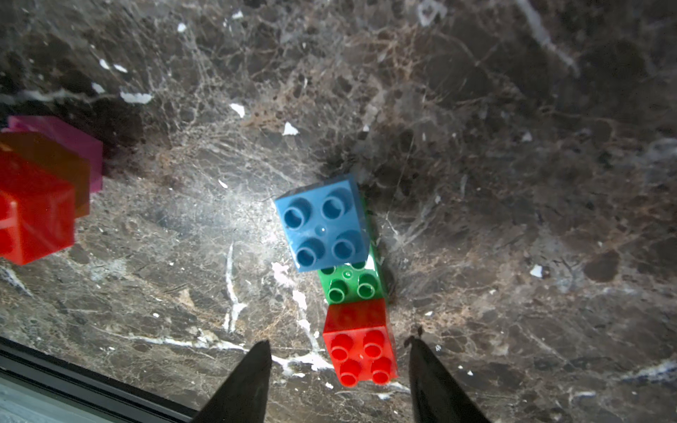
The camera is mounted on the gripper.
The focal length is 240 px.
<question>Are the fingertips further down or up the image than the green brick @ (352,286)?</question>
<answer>Down.</answer>
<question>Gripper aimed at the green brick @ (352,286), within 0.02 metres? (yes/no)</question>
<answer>Yes.</answer>
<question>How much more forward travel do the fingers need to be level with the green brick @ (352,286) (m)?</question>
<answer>Roughly 0.04 metres.</answer>
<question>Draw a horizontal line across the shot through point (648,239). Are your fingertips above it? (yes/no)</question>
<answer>No.</answer>
